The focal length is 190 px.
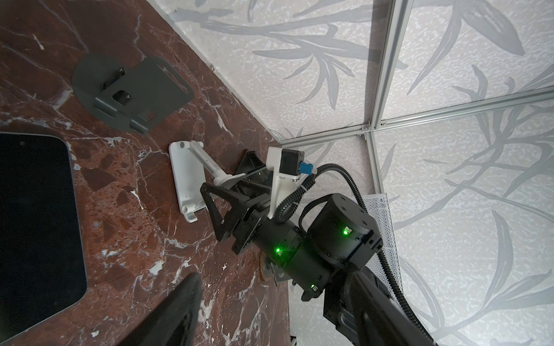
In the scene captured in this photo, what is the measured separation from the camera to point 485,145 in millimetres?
659

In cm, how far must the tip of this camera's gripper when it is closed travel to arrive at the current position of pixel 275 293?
60.4

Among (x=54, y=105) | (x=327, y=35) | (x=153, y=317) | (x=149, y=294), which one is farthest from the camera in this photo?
(x=327, y=35)

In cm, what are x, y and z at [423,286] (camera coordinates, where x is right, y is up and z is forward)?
(48.5, -35.2, 63.9)

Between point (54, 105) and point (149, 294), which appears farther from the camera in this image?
point (149, 294)

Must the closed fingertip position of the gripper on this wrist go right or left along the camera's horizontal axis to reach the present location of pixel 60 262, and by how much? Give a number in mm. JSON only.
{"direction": "left", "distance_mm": 196}

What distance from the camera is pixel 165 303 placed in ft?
0.236

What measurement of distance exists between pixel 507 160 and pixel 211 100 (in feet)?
3.032

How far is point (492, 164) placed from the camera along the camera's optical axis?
25.28 inches

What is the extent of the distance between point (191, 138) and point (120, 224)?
17.3cm

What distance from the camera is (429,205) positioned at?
67.9cm

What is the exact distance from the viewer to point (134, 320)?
0.760 feet

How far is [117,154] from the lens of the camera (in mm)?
236

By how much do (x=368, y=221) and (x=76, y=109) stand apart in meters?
0.340

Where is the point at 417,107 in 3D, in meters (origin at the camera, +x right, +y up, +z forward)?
(0.506, 0.217, 0.694)

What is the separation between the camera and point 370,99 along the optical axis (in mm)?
644

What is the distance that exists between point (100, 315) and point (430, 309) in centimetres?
84.3

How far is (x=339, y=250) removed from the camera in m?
0.218

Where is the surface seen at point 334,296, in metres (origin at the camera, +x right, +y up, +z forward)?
(0.071, -0.141, 0.236)

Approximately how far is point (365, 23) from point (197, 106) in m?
0.378

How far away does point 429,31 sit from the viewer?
0.424 m

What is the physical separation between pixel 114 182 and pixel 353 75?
57.3cm

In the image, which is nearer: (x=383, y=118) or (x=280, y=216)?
(x=280, y=216)

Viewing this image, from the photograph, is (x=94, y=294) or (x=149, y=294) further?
(x=149, y=294)

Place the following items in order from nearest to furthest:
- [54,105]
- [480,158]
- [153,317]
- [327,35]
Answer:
1. [153,317]
2. [54,105]
3. [327,35]
4. [480,158]

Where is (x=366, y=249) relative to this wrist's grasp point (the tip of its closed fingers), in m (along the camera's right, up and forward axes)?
(0.102, -0.030, 0.123)

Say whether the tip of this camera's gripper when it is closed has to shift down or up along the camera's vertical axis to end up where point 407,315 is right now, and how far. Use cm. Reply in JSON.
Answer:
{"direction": "down", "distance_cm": 9.9}
